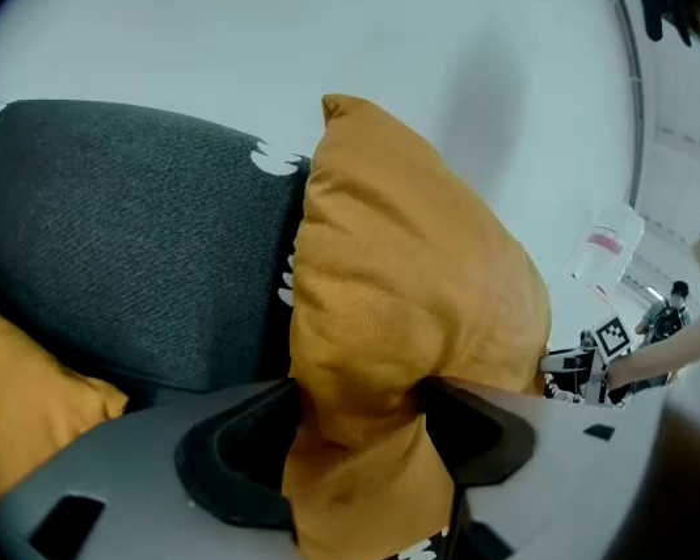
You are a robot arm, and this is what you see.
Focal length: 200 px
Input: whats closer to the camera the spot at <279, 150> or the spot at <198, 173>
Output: spot at <198, 173>
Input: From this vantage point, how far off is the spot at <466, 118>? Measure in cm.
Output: 24
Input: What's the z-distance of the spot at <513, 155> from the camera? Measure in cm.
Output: 30
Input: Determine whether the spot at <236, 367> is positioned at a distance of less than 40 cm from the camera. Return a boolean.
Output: True
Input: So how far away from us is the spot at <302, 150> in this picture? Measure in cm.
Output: 21
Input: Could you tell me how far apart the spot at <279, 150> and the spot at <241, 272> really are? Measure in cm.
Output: 13
